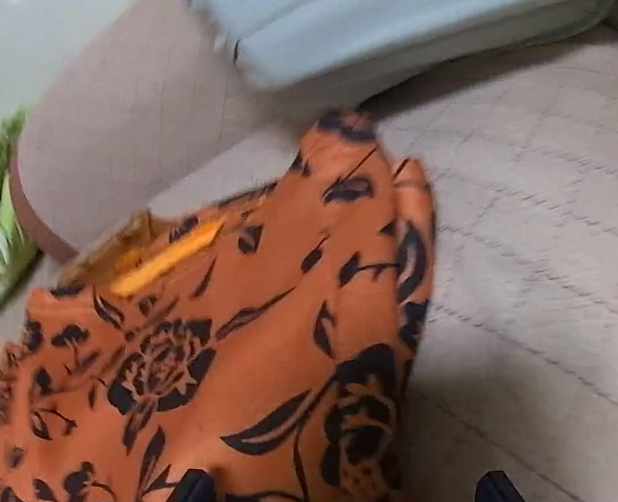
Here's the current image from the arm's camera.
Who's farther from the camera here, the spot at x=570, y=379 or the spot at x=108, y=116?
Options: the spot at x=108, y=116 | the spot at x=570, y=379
the spot at x=108, y=116
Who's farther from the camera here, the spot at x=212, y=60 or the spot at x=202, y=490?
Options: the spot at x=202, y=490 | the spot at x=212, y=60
the spot at x=212, y=60
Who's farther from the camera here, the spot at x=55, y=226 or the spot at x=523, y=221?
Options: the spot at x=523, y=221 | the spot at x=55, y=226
the spot at x=55, y=226
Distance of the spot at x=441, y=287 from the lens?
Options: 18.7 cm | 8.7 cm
18.7 cm
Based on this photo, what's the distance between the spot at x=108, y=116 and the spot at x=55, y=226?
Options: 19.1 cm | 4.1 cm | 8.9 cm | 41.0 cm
19.1 cm
